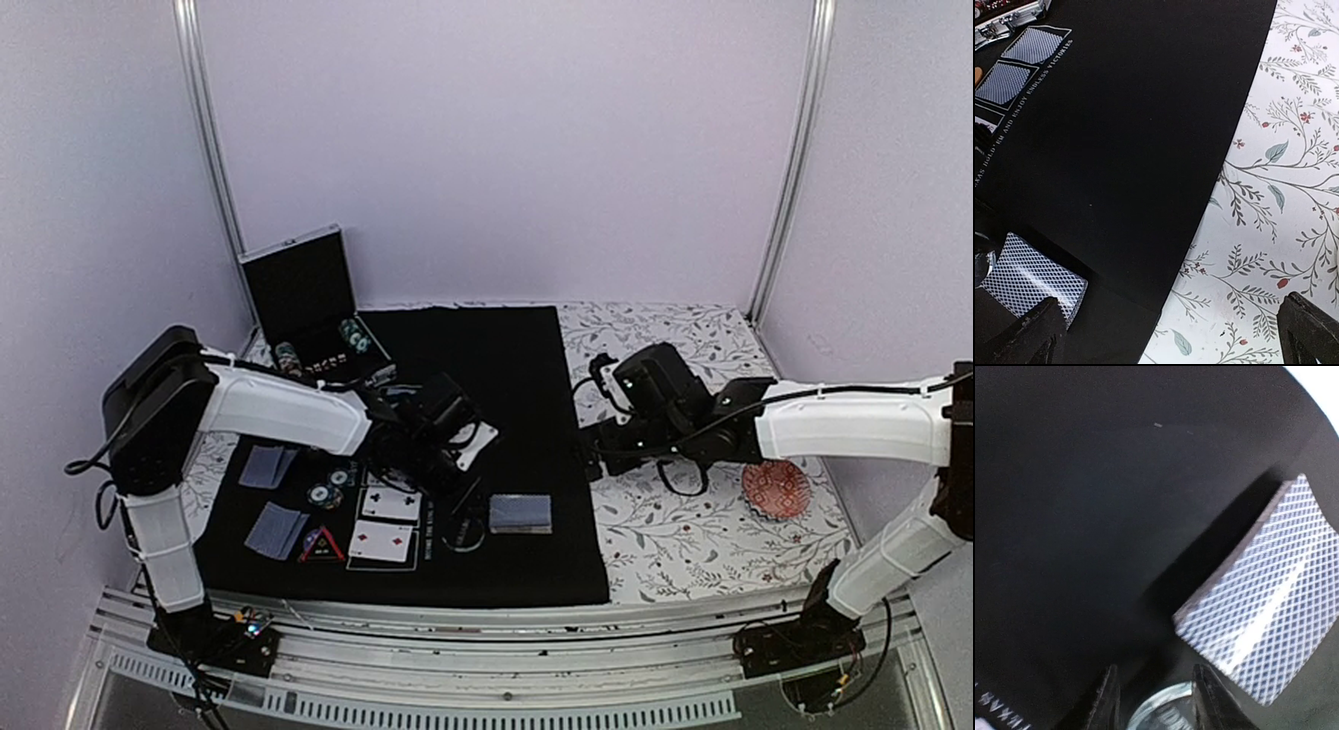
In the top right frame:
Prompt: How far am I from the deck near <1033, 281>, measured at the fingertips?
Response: 15.1cm

